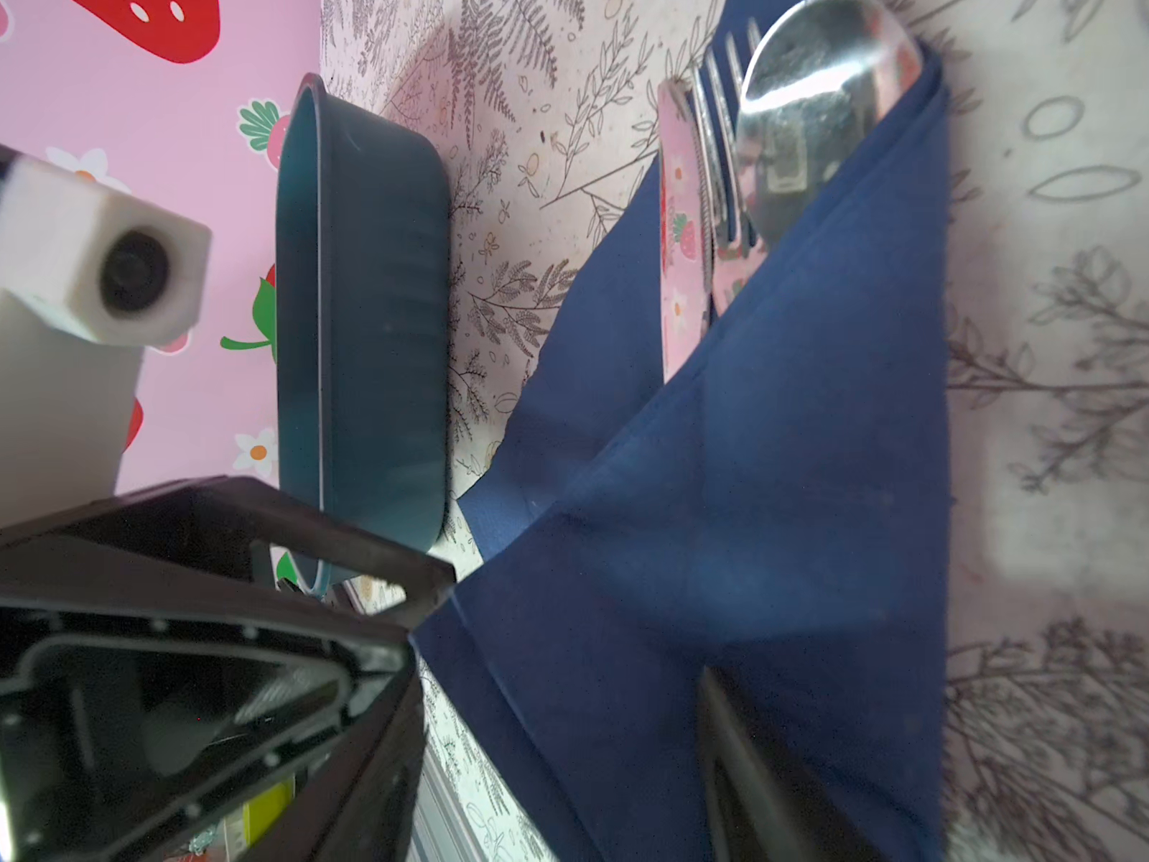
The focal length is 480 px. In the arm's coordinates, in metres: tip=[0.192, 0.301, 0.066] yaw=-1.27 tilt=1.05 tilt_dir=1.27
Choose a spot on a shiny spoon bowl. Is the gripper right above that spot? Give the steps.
Shiny spoon bowl: at (838, 58)
Where the gripper would land: (725, 634)
Offset right in the image ≈ 0.038 m
Offset up in the image ≈ 0.114 m
Image right, in the arm's axes = (cos(yaw), sin(yaw)) = (cos(-1.27), sin(-1.27)) = (0.296, -0.955)
Image up, in the arm's axes = (-sin(yaw), cos(yaw)) = (0.955, 0.296)
Move = offset right × image right + offset up × image up = 0.038 × (0.296, -0.955) + 0.114 × (0.955, 0.296) = (0.120, -0.003) m
New position = tip + move = (0.192, 0.301) + (0.120, -0.003) = (0.312, 0.298) m
Distance to move = √(0.120² + (-0.003)²) = 0.120 m
Lined up (within 0.02 m)? 0.120 ≥ 0.02, so no
